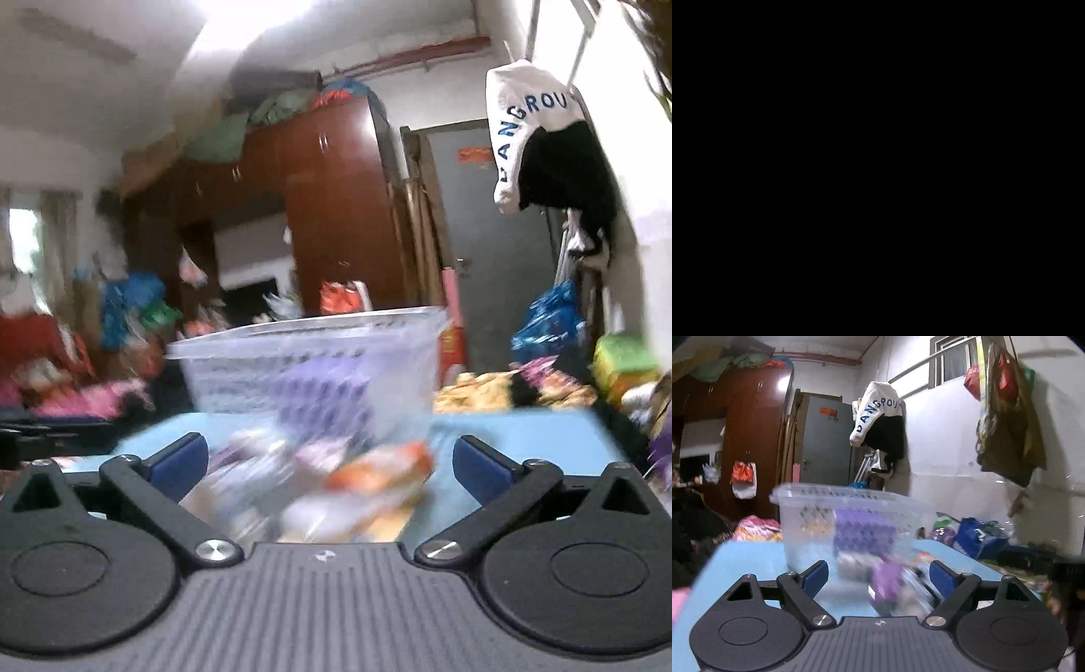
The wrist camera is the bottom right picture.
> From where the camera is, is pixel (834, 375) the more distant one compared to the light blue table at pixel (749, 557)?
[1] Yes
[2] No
[1]
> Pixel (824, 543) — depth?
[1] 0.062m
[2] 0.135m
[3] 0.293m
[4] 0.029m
[3]
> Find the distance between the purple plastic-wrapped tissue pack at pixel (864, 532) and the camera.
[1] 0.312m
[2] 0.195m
[1]
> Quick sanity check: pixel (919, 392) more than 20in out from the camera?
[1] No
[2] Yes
[2]
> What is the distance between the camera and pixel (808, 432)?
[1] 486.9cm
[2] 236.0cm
[2]
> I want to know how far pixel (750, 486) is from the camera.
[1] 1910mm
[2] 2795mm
[1]
